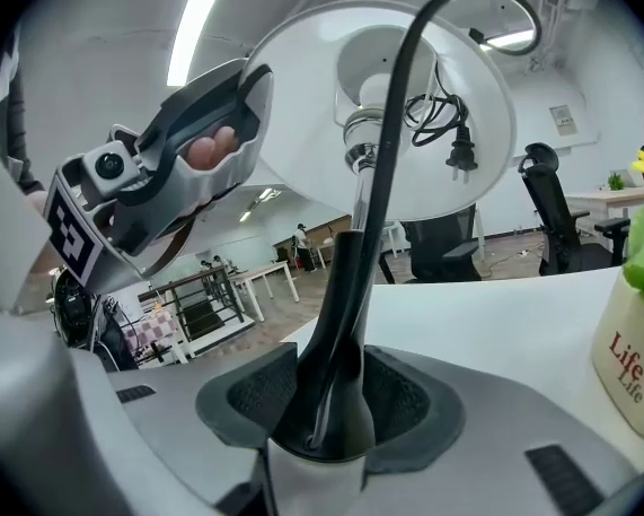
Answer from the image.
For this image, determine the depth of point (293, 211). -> 5.02 meters.
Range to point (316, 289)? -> 3.40 meters.
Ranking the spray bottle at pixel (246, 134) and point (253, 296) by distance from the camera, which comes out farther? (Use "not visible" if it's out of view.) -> not visible
